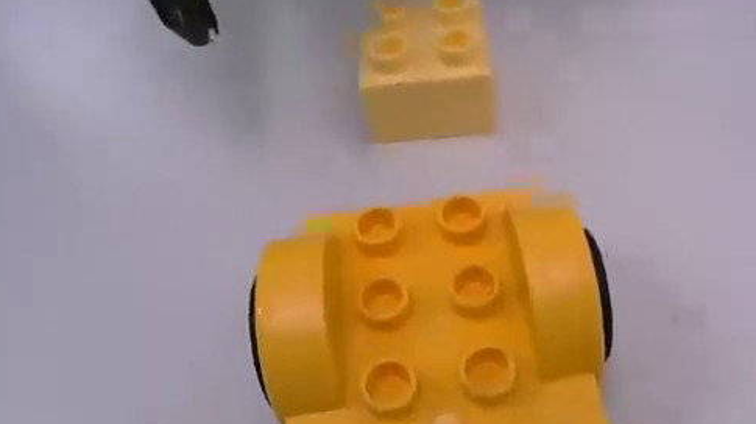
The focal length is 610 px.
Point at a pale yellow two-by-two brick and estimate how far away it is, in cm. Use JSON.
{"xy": [427, 88], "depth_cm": 14.6}
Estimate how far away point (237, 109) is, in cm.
17.4
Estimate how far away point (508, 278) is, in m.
0.11
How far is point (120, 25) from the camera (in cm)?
20.1
